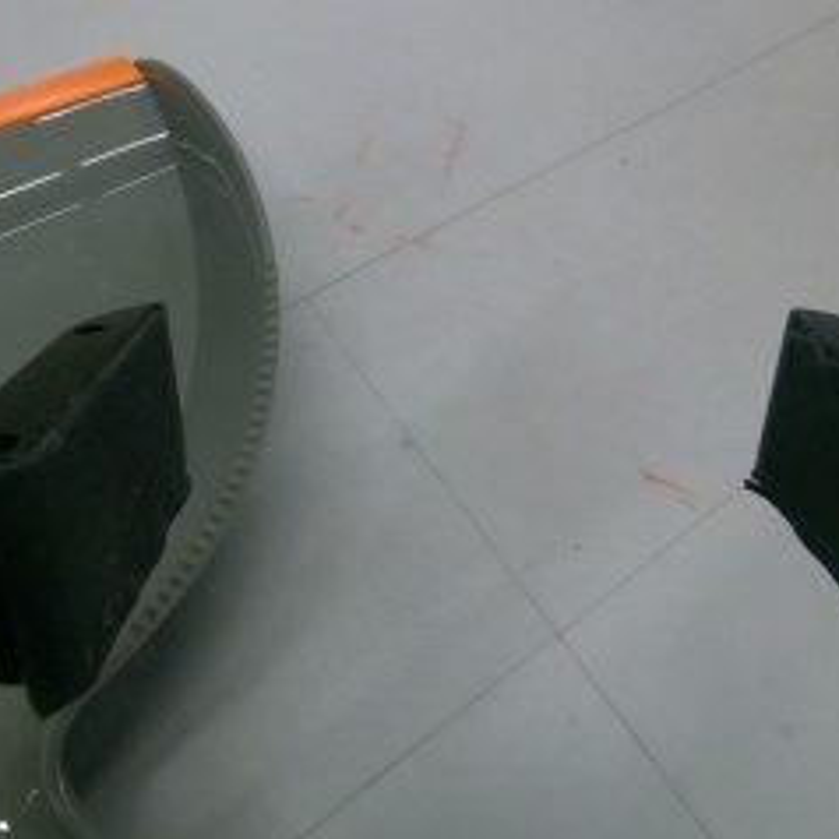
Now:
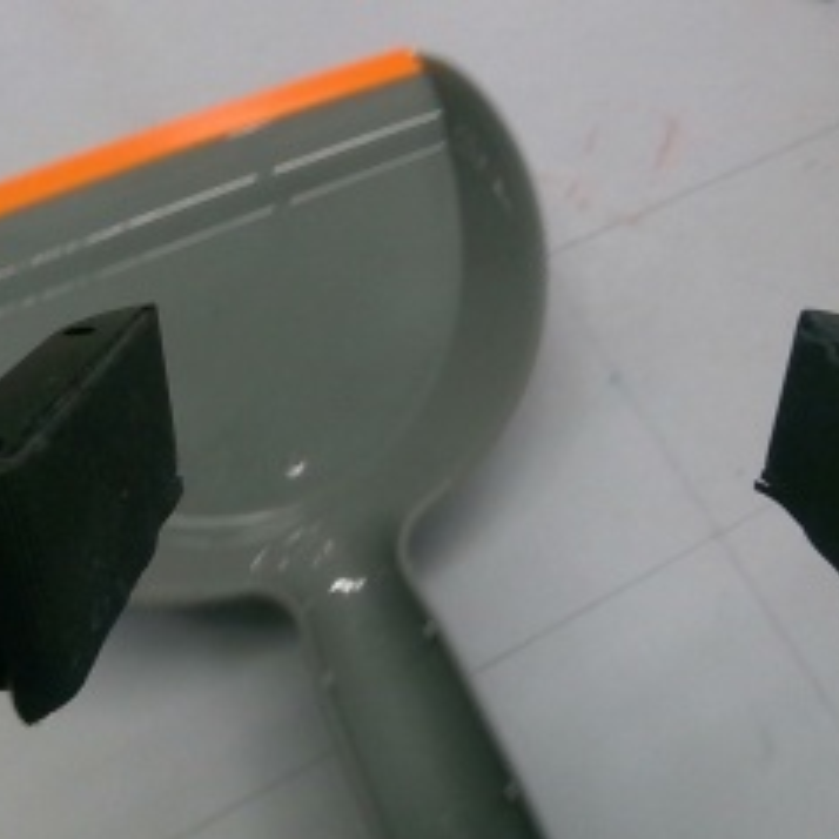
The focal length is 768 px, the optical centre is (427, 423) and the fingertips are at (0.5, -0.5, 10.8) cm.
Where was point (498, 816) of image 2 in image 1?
out of view
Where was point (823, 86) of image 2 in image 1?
[630, 73]
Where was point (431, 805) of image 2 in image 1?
out of view
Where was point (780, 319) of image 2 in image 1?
[612, 343]
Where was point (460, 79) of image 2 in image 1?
[183, 92]
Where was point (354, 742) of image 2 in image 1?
out of view
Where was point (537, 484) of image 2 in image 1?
[311, 599]
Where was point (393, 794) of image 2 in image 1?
out of view
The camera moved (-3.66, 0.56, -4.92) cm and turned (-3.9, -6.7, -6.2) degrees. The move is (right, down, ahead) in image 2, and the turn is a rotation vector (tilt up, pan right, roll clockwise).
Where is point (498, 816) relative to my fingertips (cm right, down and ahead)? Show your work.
In image 1: out of view, so can't triangulate
Depth by eye ≈ 14.1 cm
Right of the camera = (x - centre x) × depth / focal length = (498 - 427) × 14.1 / 768 = 1.3 cm
Down from the camera = (y - centre y) × depth / focal length = (816 - 423) × 14.1 / 768 = 7.2 cm
From the fingertips = (right, down, depth) - fingertips = (1.3, 7.2, 14.1) - (0.5, -0.5, 10.8) = (0.8, 7.7, 3.3) cm
Between the fingers? no
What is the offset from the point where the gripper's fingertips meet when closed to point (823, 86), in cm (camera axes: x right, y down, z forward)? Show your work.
In image 1: (630, 73)
Lens distortion: small
Without the rotation = (630, 73) rotated by (3.9, 6.7, 6.2) degrees = (782, 22)
Parallax in y = 22 - 86 = -64 px
Pixels from centre = 22 - 423 = -401 px
Depth = (focal length × move down - pixels from centre × move ahead) / parallax = (768 × 0.56 - (-401) × (-4.92)) / (-64) = (430.08 - 1972.92) / (-64) = -1542.84 / (-64) = 24.1 cm
Right of the camera ≈ 12.6 cm
Down from the camera ≈ -10.7 cm
From the fingertips = (right, down, depth) - fingertips = (12.6, -10.7, 24.1) - (0.5, -0.5, 10.8) = (12.1, -10.2, 13.3) cm
Between the fingers? no
